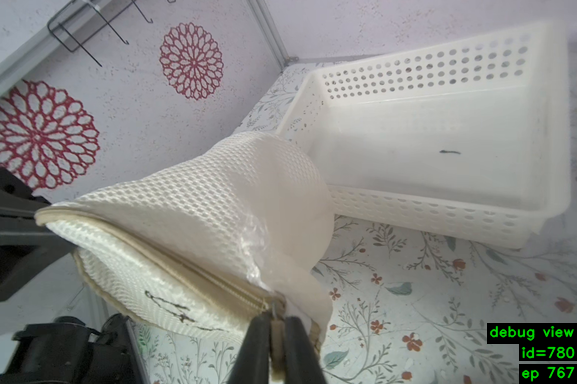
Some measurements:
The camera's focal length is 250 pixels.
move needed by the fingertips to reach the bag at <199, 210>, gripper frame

left by 3.8 centimetres, up by 2.6 centimetres, forward by 4.1 centimetres

